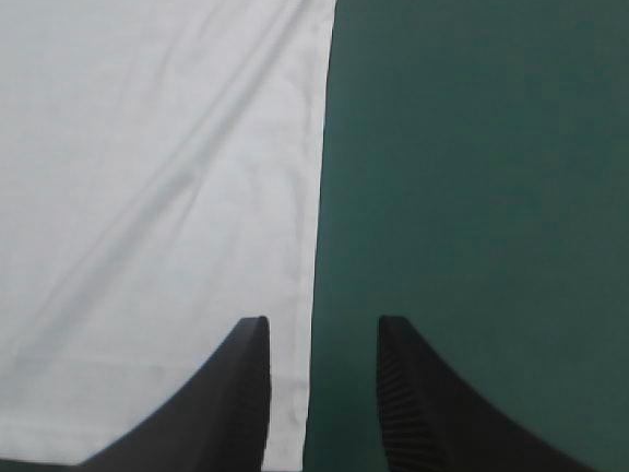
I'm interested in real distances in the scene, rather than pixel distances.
The spot at (455,356) and the spot at (432,400) are 0.242 meters apart.
The spot at (291,31) and the spot at (139,184) are 0.141 meters apart.
The spot at (107,354) and the spot at (30,260) are 0.075 meters apart.
